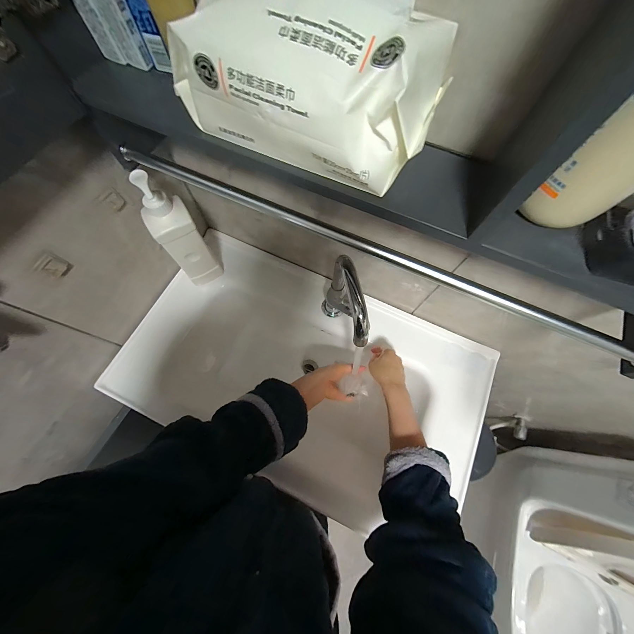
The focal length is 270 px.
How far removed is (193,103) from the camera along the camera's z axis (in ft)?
0.882

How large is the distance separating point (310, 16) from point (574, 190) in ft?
0.796

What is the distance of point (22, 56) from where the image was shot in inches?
10.74

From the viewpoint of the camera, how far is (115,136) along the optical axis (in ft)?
1.258

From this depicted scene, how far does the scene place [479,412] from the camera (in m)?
0.580

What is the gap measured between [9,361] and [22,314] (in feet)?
0.275

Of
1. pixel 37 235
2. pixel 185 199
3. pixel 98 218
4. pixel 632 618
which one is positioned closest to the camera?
pixel 37 235

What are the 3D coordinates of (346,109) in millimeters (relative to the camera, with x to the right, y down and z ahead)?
(23, -159, 204)

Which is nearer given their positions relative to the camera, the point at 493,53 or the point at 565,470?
the point at 493,53

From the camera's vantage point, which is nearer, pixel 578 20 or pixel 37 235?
pixel 578 20

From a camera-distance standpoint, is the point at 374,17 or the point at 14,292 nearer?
the point at 374,17

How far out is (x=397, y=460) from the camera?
0.373m

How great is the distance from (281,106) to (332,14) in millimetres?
66

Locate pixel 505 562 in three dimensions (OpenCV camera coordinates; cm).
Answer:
(61.3, 79.9, 86.8)

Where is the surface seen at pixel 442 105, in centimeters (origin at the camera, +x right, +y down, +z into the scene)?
(12.2, -20.7, 26.1)

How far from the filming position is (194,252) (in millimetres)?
564

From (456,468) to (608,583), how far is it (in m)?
0.841

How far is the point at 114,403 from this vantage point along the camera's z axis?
644mm

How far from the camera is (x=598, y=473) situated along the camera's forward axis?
2.334 ft

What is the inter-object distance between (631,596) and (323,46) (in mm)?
1502

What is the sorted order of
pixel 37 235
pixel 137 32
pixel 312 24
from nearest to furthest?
pixel 312 24, pixel 137 32, pixel 37 235

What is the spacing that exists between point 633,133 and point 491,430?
1.145m

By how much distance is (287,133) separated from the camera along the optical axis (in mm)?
241
